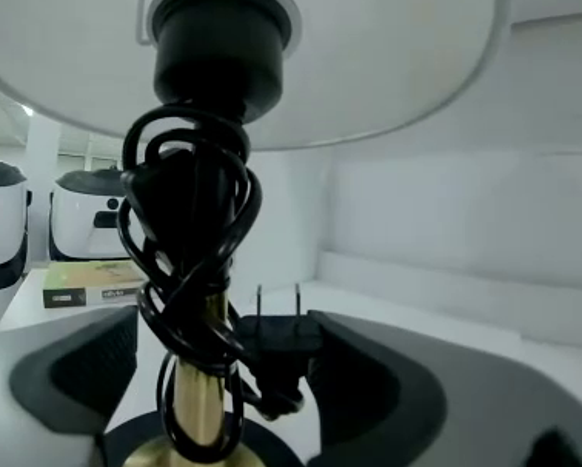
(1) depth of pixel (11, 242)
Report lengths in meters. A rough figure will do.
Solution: 0.48m.
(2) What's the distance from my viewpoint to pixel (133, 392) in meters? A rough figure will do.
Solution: 0.16m.
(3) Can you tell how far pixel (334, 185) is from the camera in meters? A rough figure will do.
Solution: 0.56m.
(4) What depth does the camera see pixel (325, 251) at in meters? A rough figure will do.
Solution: 0.57m.
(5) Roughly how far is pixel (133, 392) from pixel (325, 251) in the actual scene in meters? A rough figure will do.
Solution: 0.47m.
